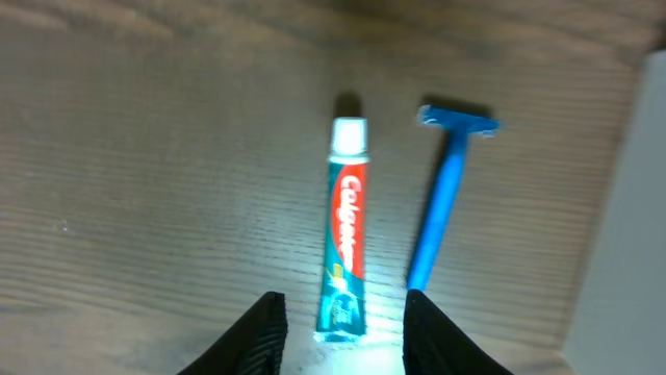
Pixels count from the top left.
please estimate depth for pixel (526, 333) 22.3 cm.
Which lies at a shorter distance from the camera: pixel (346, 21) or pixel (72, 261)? Pixel (346, 21).
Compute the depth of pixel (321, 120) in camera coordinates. 19.5 cm.
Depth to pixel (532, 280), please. 21.3 cm.
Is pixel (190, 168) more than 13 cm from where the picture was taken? Yep.
